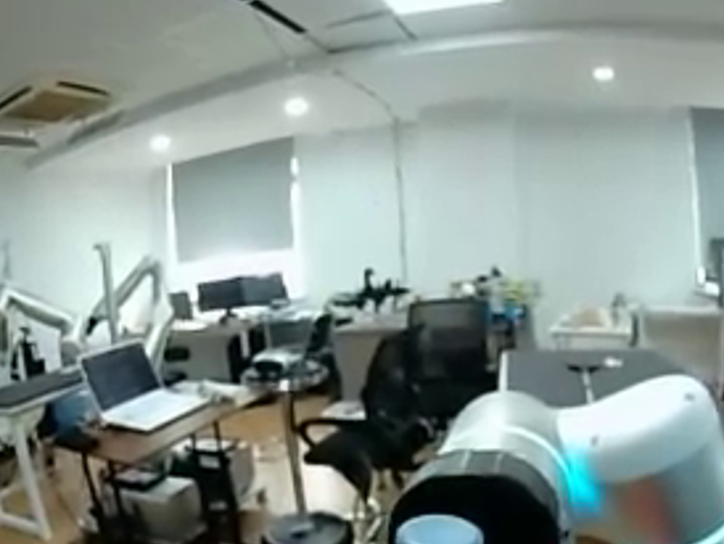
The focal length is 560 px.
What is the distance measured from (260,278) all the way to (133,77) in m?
2.588

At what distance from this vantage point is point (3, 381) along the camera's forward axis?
4019 millimetres

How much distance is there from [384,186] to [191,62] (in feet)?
7.648

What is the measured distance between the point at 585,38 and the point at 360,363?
2.552 meters

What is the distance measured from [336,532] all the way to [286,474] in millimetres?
1495

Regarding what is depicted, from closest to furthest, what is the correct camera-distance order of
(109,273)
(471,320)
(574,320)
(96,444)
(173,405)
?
(96,444), (173,405), (109,273), (471,320), (574,320)

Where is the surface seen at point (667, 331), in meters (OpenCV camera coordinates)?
(2.548, 0.411, 4.210)

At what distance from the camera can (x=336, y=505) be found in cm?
261.3

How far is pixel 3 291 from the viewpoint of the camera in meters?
2.169

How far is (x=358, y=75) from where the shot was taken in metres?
3.863

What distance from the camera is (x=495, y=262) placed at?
475.0 cm

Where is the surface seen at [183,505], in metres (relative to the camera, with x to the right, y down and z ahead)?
(-0.810, 0.986, 2.228)

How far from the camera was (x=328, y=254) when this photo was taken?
213.94 inches

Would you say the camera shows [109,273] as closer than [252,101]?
Yes

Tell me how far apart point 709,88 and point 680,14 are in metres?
1.310

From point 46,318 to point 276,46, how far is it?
6.972 feet

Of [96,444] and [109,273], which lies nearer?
[96,444]

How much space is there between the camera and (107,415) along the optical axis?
1807 mm

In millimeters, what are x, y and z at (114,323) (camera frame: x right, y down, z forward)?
(-1306, 216, 2761)

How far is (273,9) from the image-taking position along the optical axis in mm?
2813

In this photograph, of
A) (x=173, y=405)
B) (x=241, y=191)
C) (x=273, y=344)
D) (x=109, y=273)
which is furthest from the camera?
(x=241, y=191)

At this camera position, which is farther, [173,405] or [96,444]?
[173,405]

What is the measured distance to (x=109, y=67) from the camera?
125.69 inches
